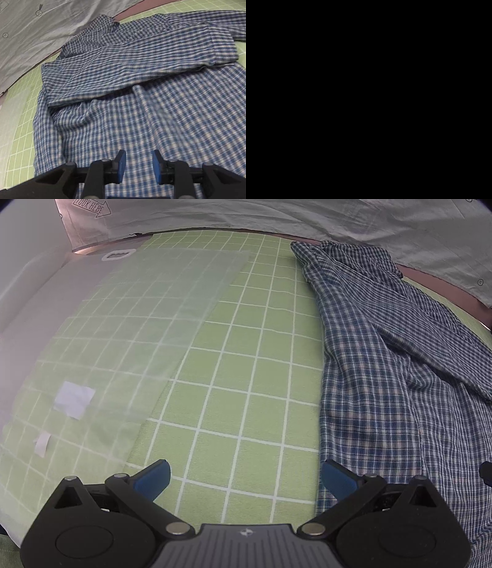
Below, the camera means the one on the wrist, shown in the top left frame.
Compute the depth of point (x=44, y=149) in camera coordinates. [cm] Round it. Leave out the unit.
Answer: 26
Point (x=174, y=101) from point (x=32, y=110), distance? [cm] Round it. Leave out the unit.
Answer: 39
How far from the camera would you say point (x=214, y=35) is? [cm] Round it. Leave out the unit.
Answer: 25
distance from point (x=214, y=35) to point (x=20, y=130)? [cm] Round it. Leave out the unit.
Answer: 53
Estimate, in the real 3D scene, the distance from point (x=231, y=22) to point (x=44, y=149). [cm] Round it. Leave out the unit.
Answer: 49
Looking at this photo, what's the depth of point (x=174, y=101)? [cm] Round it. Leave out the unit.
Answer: 24
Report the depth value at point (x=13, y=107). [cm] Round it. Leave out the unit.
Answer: 52
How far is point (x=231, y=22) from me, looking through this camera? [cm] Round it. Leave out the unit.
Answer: 30
